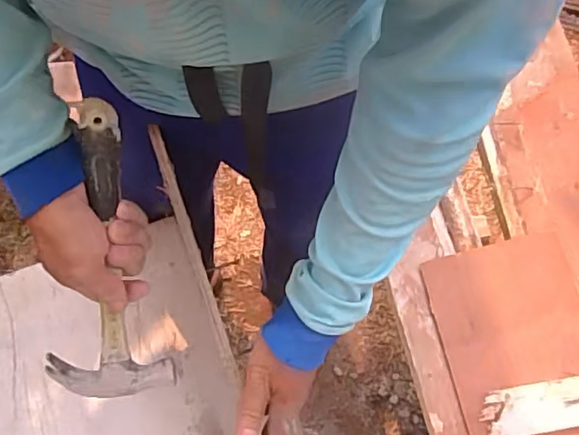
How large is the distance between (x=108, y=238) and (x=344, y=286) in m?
0.19

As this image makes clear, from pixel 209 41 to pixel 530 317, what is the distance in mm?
640

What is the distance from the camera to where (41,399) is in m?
0.73

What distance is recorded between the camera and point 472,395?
2.538ft

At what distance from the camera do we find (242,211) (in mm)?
1402

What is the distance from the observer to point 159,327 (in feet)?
2.52

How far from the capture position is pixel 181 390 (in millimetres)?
727

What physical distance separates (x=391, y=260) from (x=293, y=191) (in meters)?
0.27

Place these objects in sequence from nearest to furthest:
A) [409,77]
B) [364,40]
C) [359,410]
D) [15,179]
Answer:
[409,77]
[15,179]
[364,40]
[359,410]

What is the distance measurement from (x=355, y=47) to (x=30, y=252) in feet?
3.72

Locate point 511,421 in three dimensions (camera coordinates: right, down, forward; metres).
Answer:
(0.292, 0.267, 0.747)

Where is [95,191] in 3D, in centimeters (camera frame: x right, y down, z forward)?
(-15.2, -2.0, 43.7)

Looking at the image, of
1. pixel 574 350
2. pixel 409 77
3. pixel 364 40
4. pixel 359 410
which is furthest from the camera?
pixel 359 410

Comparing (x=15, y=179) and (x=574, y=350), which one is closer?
(x=15, y=179)

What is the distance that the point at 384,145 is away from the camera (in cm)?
38.7

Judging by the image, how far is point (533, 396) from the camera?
0.75 metres

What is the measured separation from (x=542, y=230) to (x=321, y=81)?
1.758 feet

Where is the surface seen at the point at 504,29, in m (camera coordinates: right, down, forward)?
(0.120, -0.105, 0.316)

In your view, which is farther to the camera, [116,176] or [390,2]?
[116,176]

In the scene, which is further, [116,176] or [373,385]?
[373,385]

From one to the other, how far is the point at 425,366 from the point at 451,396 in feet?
0.18

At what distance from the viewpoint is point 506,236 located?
0.87 m

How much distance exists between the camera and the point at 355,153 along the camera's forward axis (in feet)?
1.37
